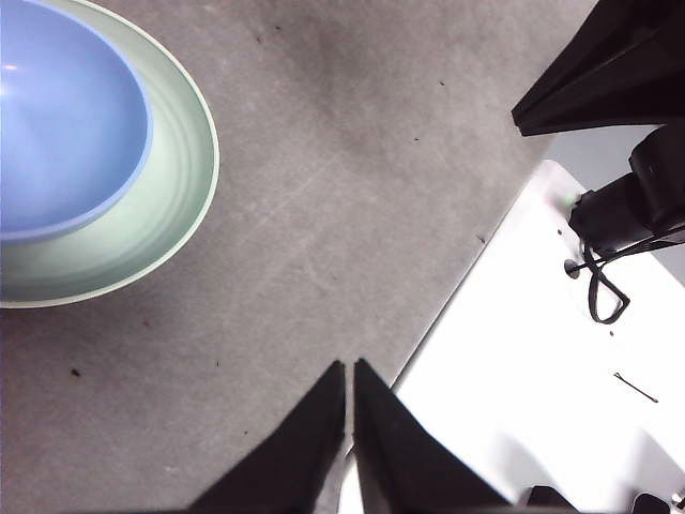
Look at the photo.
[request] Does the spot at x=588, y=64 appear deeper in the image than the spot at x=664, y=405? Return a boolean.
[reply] False
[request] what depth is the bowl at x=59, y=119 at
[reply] 284 mm
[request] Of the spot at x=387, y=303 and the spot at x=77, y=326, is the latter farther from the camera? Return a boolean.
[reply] False
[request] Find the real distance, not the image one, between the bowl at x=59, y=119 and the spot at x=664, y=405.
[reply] 544 mm
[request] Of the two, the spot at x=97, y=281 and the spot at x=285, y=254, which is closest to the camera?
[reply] The spot at x=97, y=281
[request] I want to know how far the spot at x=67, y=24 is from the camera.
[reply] 266 mm
